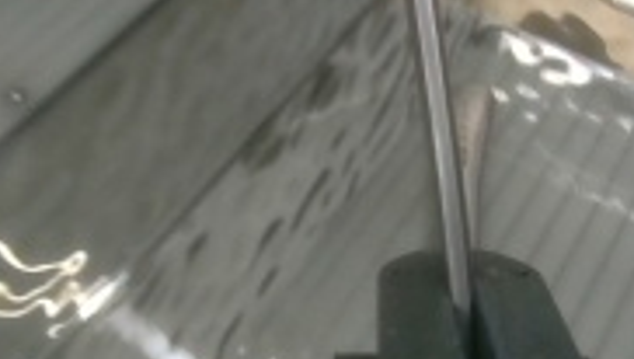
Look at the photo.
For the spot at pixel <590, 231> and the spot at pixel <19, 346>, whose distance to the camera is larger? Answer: spot at pixel <590, 231>
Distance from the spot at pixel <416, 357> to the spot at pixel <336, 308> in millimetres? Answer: 148
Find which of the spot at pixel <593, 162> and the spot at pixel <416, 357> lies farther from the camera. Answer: spot at pixel <593, 162>
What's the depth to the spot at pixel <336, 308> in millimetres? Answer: 223
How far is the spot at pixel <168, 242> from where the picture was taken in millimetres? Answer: 155
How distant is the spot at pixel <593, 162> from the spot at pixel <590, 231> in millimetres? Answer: 29
